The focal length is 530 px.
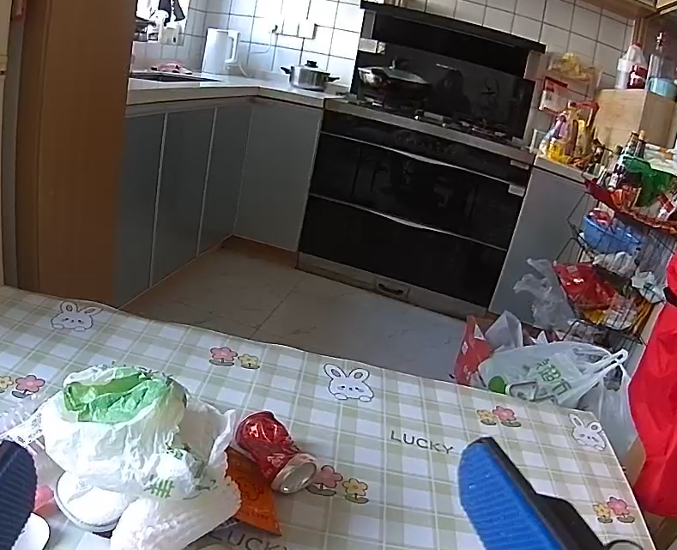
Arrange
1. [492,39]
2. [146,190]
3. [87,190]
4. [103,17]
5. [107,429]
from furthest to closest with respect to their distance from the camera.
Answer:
[492,39], [146,190], [87,190], [103,17], [107,429]

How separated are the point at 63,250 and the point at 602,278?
1.632m

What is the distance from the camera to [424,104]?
2.356 metres

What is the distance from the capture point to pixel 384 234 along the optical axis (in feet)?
7.638

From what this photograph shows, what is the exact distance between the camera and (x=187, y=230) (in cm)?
196.1

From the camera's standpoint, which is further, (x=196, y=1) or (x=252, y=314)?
(x=196, y=1)

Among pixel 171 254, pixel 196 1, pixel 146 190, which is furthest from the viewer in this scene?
pixel 196 1

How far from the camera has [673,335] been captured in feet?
3.166

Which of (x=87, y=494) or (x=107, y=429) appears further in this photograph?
(x=87, y=494)

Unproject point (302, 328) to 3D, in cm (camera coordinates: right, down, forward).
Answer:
(-13.4, 19.9, 197.5)

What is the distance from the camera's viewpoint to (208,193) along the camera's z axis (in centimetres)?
204.8

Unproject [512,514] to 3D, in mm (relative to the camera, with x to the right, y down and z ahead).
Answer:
(36, 45, 92)

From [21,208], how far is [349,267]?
161.9 cm

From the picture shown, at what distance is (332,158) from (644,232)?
1318 mm

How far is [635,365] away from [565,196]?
816 mm

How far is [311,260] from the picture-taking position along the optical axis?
2445 mm

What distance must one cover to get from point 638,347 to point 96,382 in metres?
1.609

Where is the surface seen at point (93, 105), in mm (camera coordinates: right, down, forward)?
(-530, -386, 1040)

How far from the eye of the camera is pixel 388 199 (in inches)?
89.38

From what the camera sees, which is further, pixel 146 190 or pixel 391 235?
pixel 391 235

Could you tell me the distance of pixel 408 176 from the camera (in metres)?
2.213

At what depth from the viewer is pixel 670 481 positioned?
75.4cm

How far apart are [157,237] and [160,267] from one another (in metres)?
0.129
